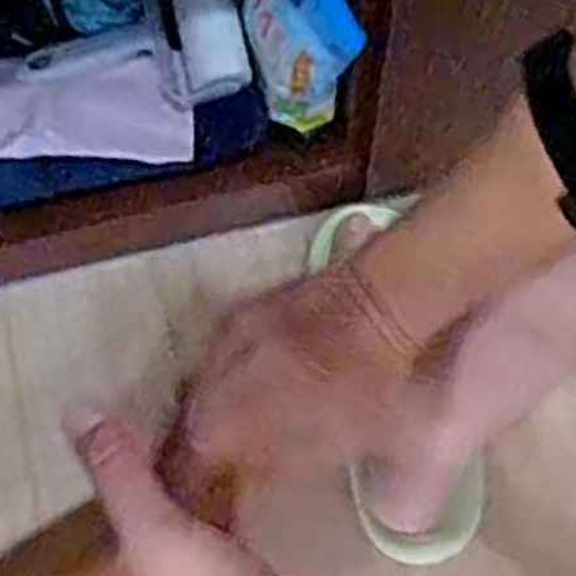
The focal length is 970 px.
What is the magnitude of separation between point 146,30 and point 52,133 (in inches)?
3.87

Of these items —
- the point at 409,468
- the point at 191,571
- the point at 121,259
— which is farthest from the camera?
the point at 121,259

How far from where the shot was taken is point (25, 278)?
0.765 meters

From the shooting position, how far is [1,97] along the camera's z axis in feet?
2.211

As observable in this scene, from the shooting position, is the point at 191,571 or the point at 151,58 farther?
the point at 151,58

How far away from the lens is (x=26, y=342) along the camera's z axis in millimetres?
762

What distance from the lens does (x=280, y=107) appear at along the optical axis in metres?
0.651

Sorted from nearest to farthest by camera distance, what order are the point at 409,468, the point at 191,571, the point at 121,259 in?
the point at 191,571
the point at 409,468
the point at 121,259

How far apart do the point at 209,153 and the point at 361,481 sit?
0.252 meters

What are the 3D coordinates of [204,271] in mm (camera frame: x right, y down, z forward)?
(-69, -14, 790)

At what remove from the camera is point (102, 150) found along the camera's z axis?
66.9cm

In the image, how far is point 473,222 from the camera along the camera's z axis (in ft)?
1.367

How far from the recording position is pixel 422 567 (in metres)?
0.705

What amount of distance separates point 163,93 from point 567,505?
423 millimetres

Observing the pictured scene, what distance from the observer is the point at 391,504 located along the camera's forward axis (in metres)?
0.657

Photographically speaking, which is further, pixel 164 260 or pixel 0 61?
pixel 164 260

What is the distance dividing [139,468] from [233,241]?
0.439 meters

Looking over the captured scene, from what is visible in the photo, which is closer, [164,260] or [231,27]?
[231,27]

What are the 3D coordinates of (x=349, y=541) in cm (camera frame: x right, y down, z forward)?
(4.4, 18.3, 70.7)

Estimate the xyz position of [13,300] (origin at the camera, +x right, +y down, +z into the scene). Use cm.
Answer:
(-21.8, 1.0, 76.2)

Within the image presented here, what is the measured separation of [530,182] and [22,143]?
1.291 ft

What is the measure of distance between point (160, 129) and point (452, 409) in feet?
0.921

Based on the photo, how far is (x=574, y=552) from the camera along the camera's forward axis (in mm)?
720
